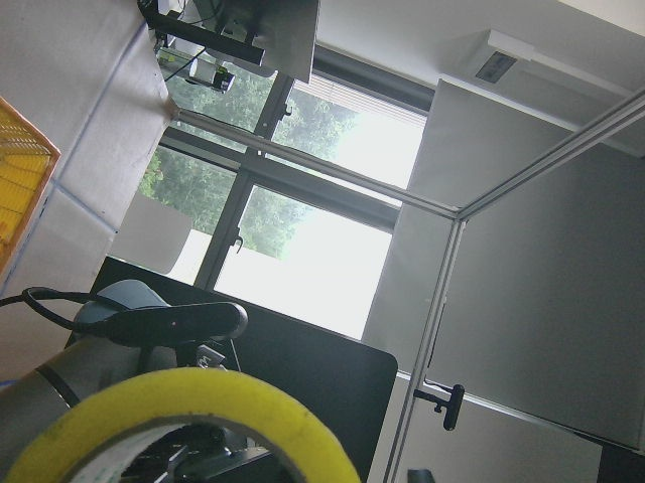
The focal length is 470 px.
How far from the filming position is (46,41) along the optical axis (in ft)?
2.394

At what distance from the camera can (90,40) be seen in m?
0.848

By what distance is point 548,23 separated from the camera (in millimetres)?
2258

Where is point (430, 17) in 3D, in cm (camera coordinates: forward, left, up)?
(248.2, -57.1, 120.4)

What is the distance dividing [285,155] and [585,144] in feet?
2.636

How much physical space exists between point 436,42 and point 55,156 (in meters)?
2.419

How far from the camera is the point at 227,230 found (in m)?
2.779

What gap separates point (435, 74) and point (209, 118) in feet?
6.685

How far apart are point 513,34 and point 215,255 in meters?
2.000

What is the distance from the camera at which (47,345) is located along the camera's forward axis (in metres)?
1.111

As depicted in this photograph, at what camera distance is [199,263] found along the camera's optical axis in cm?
273.7

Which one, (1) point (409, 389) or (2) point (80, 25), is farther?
(1) point (409, 389)

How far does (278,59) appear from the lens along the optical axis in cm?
133.9

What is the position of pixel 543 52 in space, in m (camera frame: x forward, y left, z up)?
(2.458, -1.160, 1.008)

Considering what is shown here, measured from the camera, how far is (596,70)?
8.065 ft

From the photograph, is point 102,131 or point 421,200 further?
point 421,200

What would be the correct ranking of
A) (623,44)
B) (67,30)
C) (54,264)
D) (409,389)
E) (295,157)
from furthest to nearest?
1. (623,44)
2. (295,157)
3. (409,389)
4. (54,264)
5. (67,30)

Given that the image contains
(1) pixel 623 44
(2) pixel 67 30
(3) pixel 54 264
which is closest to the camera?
(2) pixel 67 30

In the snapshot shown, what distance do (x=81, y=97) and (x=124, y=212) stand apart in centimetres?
47.0

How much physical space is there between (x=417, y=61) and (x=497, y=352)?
5.945 ft

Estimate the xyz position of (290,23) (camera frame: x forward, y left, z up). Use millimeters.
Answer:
(1112, 77, 525)

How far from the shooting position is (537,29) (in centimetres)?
231.5

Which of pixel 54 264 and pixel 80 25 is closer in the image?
pixel 80 25
